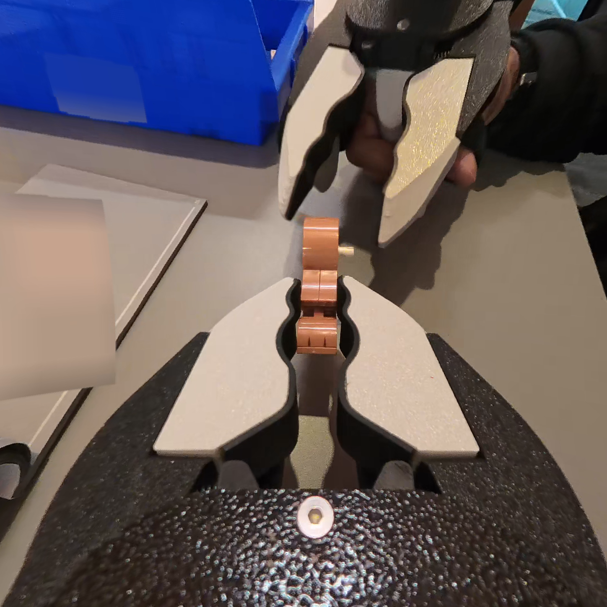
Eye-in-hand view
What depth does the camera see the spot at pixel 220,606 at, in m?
About 0.040 m from the camera.
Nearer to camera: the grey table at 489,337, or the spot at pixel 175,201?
Closer: the grey table at 489,337
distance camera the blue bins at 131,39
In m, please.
Somewhere near 0.219 m.
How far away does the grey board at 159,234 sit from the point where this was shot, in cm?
It's roughly 21.8 cm from the lens.
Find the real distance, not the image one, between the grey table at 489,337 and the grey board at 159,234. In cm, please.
Roughly 23.0 cm in a straight line.
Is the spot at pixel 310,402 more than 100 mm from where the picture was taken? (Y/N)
Y
